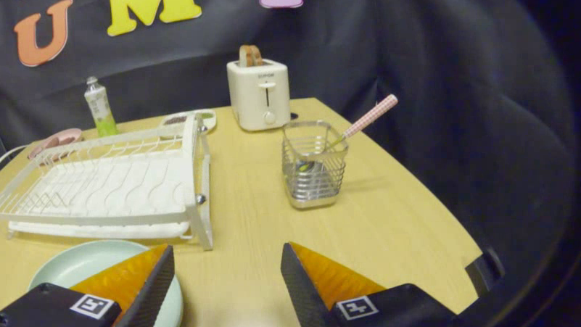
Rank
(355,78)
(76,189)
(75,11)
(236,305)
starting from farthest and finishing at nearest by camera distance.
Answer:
(355,78) → (75,11) → (76,189) → (236,305)

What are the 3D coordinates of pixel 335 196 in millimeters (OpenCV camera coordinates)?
(62, 50, 307)

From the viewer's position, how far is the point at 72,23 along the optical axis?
0.37 m

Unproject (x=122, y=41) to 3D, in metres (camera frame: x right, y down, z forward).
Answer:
(-0.518, -0.470, 0.512)

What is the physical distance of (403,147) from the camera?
0.82 meters

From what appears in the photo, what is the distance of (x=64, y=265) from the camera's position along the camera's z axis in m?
0.15

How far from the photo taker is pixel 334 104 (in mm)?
913

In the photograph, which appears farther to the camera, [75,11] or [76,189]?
[75,11]

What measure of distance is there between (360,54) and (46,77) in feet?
4.03

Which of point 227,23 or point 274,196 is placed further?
point 227,23

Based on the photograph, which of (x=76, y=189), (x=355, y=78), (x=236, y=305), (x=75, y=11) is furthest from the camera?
(x=355, y=78)

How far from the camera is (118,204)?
0.27m

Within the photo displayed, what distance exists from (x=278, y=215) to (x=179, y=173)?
19.4cm

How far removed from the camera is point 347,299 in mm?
82

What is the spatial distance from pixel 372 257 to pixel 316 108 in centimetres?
55.3

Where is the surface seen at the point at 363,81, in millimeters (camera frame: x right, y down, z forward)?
(325, -380, 892)

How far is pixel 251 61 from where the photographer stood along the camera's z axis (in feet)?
1.69

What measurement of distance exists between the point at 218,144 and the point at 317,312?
462 mm

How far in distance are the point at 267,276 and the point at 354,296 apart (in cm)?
15.8

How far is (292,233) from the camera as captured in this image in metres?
0.28

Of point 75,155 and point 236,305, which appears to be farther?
point 75,155

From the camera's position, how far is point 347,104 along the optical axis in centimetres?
93.2
